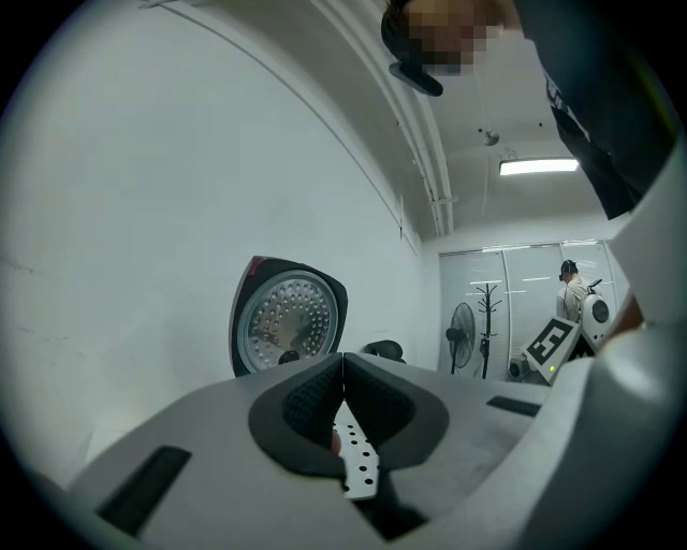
**Question:** how far is it the spot at pixel x=421, y=258 to the spot at pixel x=388, y=242
(1) 7.99 m
(2) 1.71 m
(3) 17.28 m
(4) 3.70 m
**Answer:** 2

**Question:** Is the camera closer to the spot at pixel x=388, y=242 than to the spot at pixel x=243, y=342?
(1) No
(2) Yes
**Answer:** 1

**Question:** is the spot at pixel x=296, y=337 further away than 0.2 m from cam
(1) Yes
(2) No
**Answer:** 1

**Question:** how far away is the spot at pixel x=409, y=186 from the camera in this shot
(1) 2.61 m
(2) 5.44 m
**Answer:** 1

